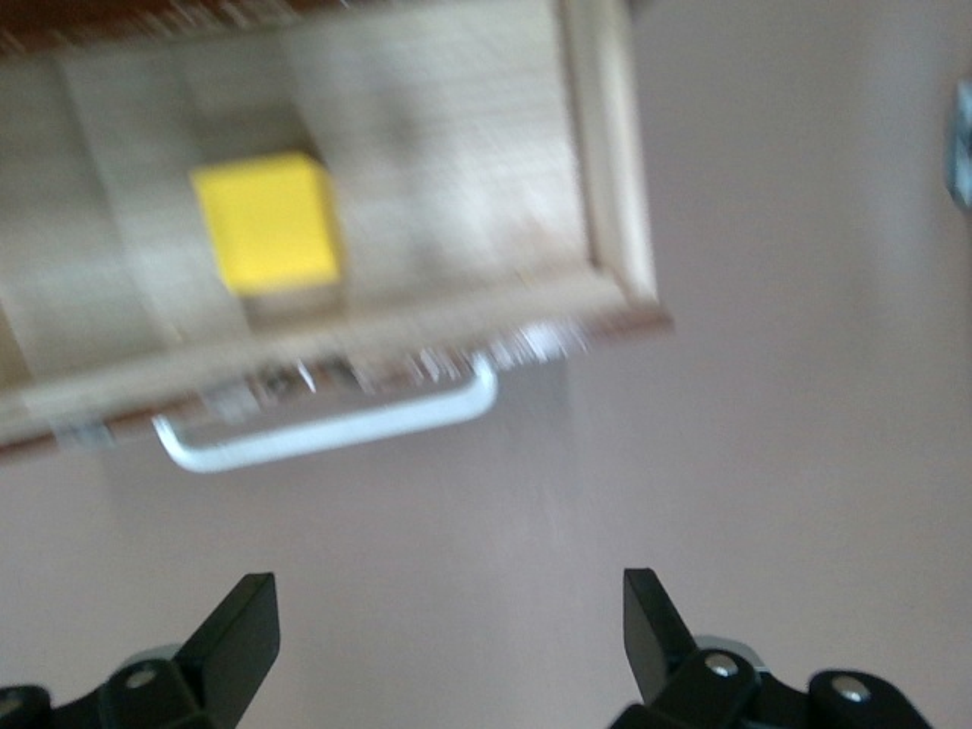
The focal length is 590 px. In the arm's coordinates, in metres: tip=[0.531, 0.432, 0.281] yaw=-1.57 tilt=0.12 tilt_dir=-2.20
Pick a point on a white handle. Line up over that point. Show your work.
White handle: pixel (457, 406)
Where the gripper would land: (433, 377)
Gap right in the picture ≈ 0.009 m
Gap up in the picture ≈ 0.018 m (as if seen from straight overhead; perspective puts the point's pixel below the landing spot)
Picture right, in the arm's axes = (cos(yaw), sin(yaw)) = (cos(-1.57), sin(-1.57)) = (0.001, -1.000)
Picture up, in the arm's axes = (-sin(yaw), cos(yaw)) = (1.000, 0.001)
Move = gap right × picture right + gap up × picture up = 0.009 × (0.001, -1.000) + 0.018 × (1.000, 0.001) = (0.018, -0.009) m
Target = tip + move = (0.531, 0.432) + (0.018, -0.009) = (0.549, 0.423) m
Distance to move = √(0.018² + (-0.009)²) = 0.02012 m
Lined up to begin with (within 0.02 m)? 0.02012 ≥ 0.02, so no
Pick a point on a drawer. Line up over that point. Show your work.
Drawer: pixel (471, 125)
Where the gripper would land: (433, 377)
Gap right in the picture ≈ 0.020 m
Gap up in the picture ≈ 0.153 m
Picture right, in the arm's axes = (cos(yaw), sin(yaw)) = (cos(-1.57), sin(-1.57)) = (0.001, -1.000)
Picture up, in the arm's axes = (-sin(yaw), cos(yaw)) = (1.000, 0.001)
Move = gap right × picture right + gap up × picture up = 0.020 × (0.001, -1.000) + 0.153 × (1.000, 0.001) = (0.153, -0.020) m
Target = tip + move = (0.531, 0.432) + (0.153, -0.020) = (0.684, 0.412) m
Distance to move = √(0.153² + (-0.020)²) = 0.154 m
Lined up to begin with (within 0.02 m)? 0.154 ≥ 0.02, so no
